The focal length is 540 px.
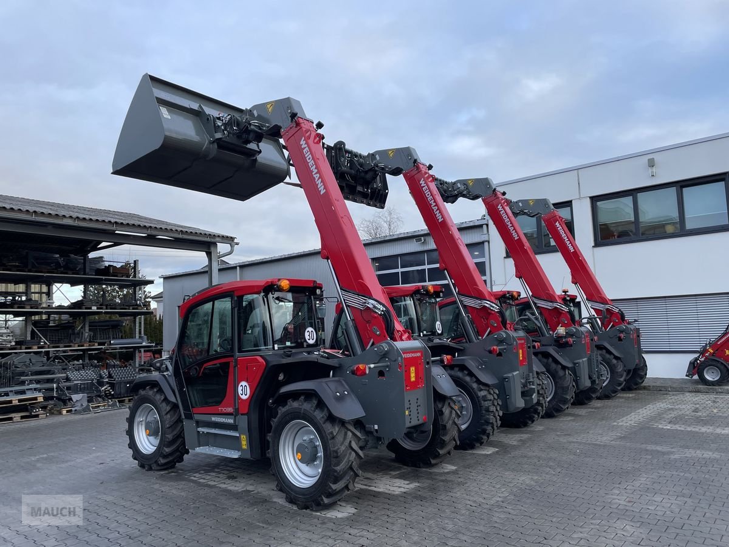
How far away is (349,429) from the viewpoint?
510cm

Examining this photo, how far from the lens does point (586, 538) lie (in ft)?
14.3

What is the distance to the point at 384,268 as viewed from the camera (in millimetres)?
21047

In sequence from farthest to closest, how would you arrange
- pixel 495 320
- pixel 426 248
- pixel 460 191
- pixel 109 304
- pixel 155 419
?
pixel 426 248
pixel 109 304
pixel 460 191
pixel 495 320
pixel 155 419

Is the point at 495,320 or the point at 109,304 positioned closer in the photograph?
the point at 495,320

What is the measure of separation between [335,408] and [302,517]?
1.09 m

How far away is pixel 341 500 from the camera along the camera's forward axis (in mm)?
5488

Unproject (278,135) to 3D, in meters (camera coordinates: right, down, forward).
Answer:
(-1.05, -1.68, 6.61)

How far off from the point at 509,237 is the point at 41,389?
1136 centimetres

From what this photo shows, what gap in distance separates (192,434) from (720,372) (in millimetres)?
12154

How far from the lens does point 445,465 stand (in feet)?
22.4

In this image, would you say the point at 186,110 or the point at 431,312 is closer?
the point at 186,110

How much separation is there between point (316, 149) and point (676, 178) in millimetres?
12548

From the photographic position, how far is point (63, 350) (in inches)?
590

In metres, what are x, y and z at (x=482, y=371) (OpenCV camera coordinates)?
(1.71, 1.42, 7.85)

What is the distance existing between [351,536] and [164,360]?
13.6 feet

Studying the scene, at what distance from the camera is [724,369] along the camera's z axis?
12641 millimetres

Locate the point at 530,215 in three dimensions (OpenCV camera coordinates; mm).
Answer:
(4046, -1413, 13172)

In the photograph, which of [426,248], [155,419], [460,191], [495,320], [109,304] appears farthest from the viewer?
[426,248]

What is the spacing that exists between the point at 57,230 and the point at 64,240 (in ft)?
13.1

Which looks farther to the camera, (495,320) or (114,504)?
(495,320)

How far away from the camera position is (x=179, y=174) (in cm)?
695

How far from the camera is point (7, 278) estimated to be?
1537cm
